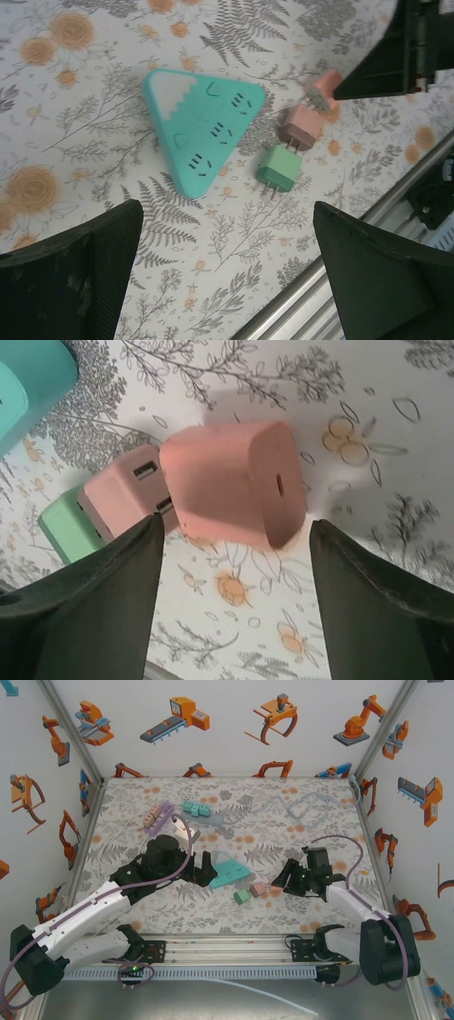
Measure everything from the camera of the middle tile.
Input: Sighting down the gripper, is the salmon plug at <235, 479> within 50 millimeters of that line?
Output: Yes.
